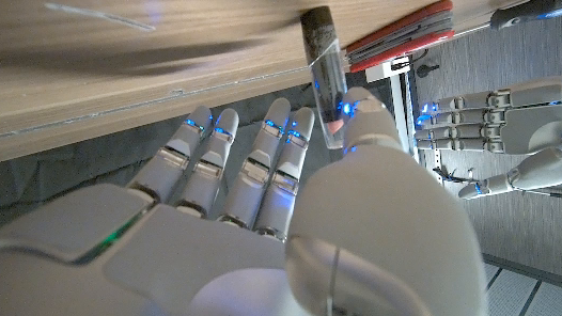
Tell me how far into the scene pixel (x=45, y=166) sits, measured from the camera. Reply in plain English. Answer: The estimated depth of pixel (x=45, y=166) from the camera is 46.8 cm.
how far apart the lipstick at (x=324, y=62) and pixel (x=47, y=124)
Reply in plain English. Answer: Measured point to point, the lipstick at (x=324, y=62) and pixel (x=47, y=124) are 26.1 cm apart.
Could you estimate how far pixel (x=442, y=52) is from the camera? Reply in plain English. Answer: The camera's distance to pixel (x=442, y=52) comes out to 169.9 cm.
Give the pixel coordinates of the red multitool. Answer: (x=404, y=31)
